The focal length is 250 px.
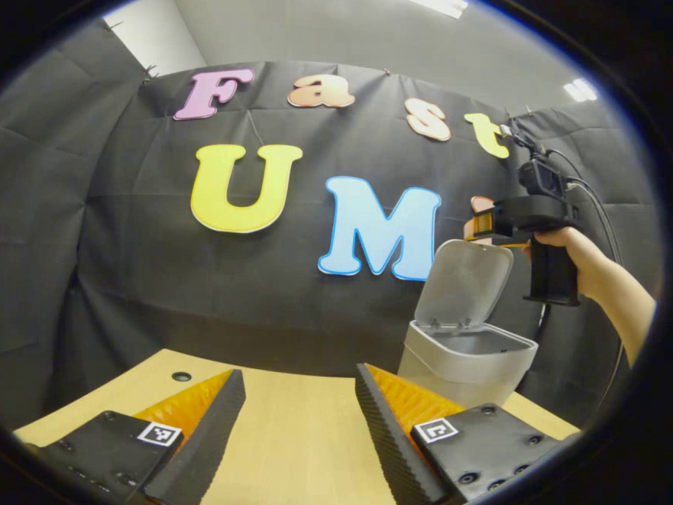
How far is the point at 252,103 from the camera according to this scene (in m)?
0.71

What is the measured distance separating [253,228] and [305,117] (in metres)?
0.49

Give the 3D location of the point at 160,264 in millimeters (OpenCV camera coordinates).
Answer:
(-532, 38, 601)

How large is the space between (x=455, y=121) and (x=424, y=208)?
62.5cm

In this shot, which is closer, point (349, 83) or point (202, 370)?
point (202, 370)

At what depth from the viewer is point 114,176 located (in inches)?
22.12

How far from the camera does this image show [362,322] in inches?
30.32

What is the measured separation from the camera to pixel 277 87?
29.14 inches

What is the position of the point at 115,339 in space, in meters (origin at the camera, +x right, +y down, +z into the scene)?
(-0.786, 0.360, 0.558)

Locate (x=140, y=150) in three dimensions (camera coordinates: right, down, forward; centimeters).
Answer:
(-67.8, -43.7, 59.6)

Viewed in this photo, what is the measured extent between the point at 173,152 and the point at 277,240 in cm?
52.1

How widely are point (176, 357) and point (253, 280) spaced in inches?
16.12

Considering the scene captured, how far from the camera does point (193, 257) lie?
2.069 feet

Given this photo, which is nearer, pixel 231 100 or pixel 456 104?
pixel 231 100

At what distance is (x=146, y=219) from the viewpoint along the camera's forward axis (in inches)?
23.67

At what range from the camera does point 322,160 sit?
0.75 m

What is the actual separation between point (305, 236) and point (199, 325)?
0.46 m

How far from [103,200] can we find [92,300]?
42.5 centimetres

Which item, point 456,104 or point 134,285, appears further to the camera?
point 456,104

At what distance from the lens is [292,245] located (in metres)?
0.72

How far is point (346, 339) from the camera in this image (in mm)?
775
